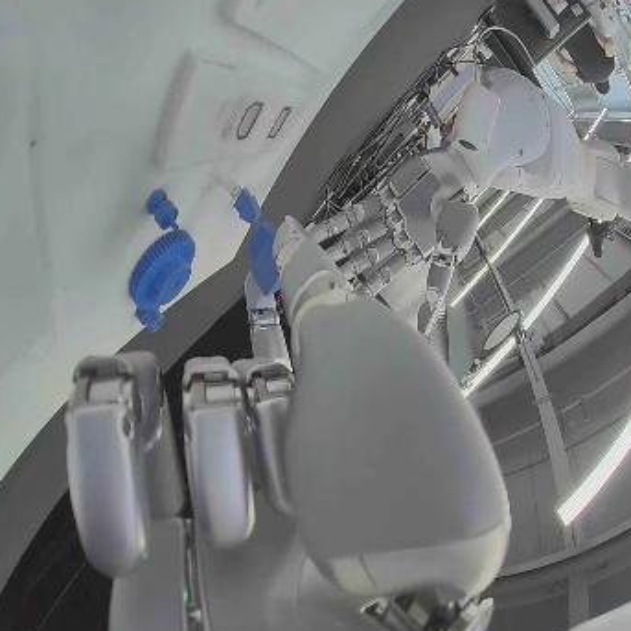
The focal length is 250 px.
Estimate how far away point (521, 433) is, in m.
2.36
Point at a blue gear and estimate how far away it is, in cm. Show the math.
Pixel: (160, 275)
Edge pixels: (136, 309), (188, 233)
Apparent size = √((188 - 136)² + (309 - 233)²) = 92 px
Real size ≈ 6.2 cm
Distance = focal length × real size / apparent size = 250 × 6.2 / 92 = 16.8 cm
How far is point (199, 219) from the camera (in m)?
0.18
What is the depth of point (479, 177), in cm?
20.2
